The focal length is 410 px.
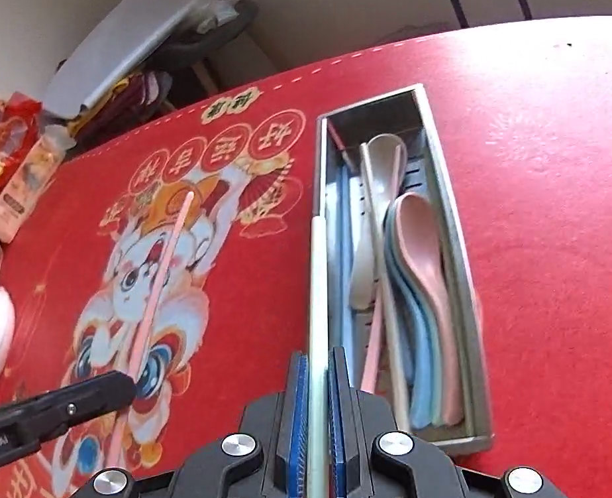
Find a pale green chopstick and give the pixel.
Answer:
[315,292]

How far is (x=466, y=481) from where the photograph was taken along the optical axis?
6.8 cm

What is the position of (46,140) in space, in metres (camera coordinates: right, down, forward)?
(-0.609, -0.260, 0.801)

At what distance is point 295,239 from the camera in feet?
1.112

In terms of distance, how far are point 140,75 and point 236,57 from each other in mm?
400

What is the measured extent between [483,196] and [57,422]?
0.300 m

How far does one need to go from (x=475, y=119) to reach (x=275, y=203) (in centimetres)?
19.7

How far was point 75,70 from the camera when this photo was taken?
903 mm

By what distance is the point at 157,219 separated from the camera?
463 mm

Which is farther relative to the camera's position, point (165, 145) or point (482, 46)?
point (165, 145)

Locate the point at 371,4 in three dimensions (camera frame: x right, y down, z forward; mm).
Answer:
(184, -711, 1031)

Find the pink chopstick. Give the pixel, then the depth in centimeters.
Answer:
(161, 279), 39.6 centimeters

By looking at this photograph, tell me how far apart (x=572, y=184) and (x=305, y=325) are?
22.3cm

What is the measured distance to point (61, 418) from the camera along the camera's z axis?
0.511 ft

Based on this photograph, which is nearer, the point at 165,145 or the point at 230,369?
the point at 230,369

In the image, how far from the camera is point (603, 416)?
16.3cm

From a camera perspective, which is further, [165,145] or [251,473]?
[165,145]

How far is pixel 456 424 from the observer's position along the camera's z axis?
0.191 m

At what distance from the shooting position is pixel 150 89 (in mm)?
899
